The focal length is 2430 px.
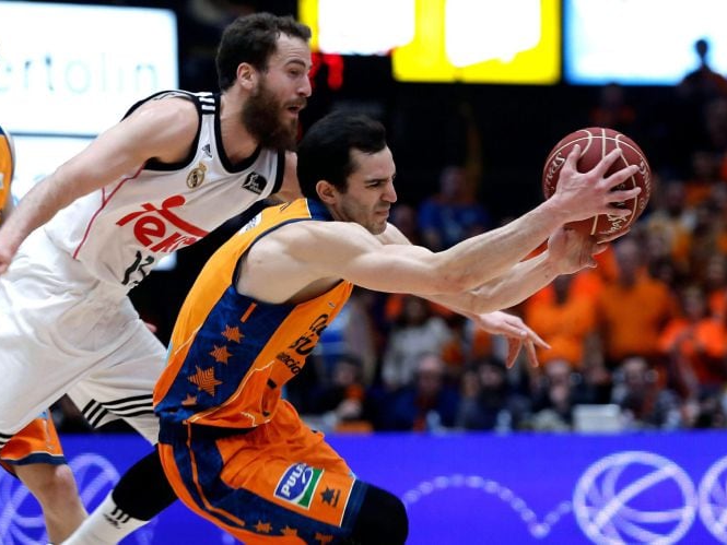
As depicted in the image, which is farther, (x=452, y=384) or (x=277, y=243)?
(x=452, y=384)

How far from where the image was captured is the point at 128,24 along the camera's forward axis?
16712 mm

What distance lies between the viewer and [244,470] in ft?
23.8

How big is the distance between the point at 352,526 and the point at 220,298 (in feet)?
3.01

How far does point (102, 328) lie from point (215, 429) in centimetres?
186

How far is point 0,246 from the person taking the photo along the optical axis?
7.17 meters

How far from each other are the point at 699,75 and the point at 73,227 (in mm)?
14451

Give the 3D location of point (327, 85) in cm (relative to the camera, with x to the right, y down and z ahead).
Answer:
(-26, -137, 1779)

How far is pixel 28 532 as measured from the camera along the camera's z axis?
44.2ft

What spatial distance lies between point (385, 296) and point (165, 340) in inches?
84.6

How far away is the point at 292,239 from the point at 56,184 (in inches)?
38.1

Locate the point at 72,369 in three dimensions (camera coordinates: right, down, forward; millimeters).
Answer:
(-1083, 362, 9055)

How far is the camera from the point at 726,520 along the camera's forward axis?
13.8 meters

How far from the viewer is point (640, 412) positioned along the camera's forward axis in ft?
54.1

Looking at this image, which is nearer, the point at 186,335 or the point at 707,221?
the point at 186,335

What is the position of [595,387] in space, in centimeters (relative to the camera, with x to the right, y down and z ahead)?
(159, 79, 1671)

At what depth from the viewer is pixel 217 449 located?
24.1 ft

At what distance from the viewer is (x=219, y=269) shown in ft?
24.8

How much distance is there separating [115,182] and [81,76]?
7817 mm

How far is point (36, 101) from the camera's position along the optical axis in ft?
53.6

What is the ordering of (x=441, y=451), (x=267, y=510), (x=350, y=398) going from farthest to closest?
(x=350, y=398)
(x=441, y=451)
(x=267, y=510)

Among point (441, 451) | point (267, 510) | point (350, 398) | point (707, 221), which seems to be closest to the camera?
point (267, 510)

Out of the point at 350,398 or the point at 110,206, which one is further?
the point at 350,398
